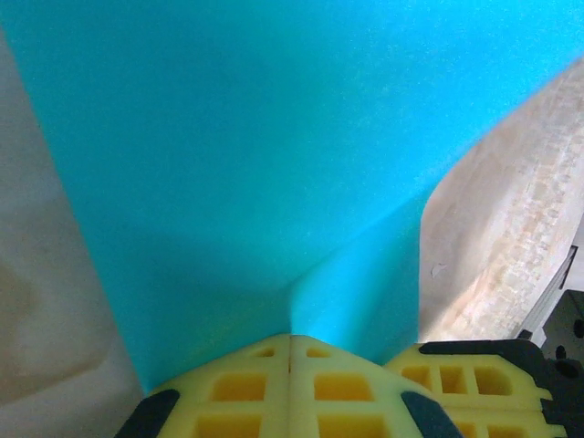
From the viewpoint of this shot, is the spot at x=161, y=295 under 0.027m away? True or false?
false
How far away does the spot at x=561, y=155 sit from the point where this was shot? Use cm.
roughly 25.9cm
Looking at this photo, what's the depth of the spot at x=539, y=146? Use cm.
roughly 20.7cm
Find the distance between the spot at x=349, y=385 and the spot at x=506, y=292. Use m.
roughly 0.269m
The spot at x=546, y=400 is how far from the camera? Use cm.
roughly 10.6cm
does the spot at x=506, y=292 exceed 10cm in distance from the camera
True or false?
true
